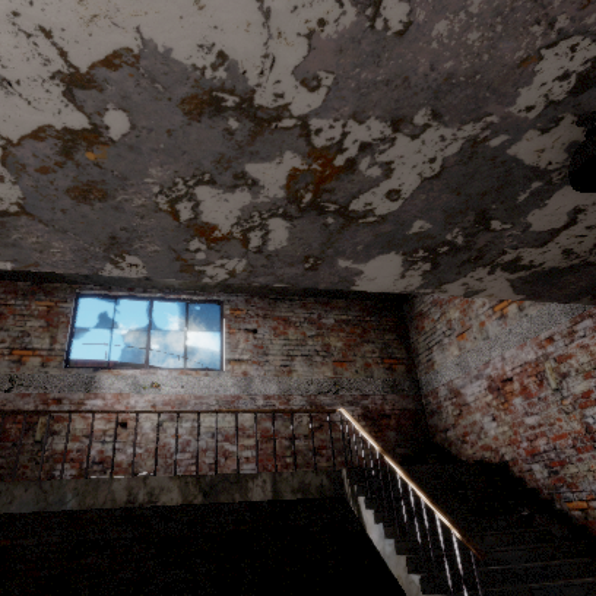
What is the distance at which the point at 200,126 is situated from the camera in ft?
8.50

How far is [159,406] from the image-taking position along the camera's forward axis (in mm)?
7540

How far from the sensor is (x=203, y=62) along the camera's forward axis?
7.29ft

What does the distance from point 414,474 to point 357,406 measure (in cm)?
221

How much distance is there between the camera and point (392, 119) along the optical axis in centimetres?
268

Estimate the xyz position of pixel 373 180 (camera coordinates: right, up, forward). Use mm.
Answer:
(506, 807, 3168)

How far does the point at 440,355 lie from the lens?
27.8 ft

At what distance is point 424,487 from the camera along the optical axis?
6.15m

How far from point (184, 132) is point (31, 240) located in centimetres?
170

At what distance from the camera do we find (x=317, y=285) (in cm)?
454

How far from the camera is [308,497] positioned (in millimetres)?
6070

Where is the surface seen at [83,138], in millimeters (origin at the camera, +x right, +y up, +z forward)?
(-1237, 926, 2587)

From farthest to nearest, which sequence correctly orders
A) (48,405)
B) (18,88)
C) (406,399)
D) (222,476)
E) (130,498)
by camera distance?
(406,399), (48,405), (222,476), (130,498), (18,88)

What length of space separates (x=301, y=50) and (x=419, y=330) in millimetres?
7505

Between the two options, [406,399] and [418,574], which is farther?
[406,399]

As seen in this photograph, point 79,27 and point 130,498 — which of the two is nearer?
point 79,27

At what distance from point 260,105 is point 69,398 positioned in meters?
6.34

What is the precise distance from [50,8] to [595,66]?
2699 millimetres

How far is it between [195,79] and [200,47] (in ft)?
0.62

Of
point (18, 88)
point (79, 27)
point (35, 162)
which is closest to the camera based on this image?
point (79, 27)

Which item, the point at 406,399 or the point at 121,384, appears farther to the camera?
the point at 406,399

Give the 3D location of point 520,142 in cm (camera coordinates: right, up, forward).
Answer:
(139, 98, 296)

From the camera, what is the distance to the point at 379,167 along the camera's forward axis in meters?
3.05
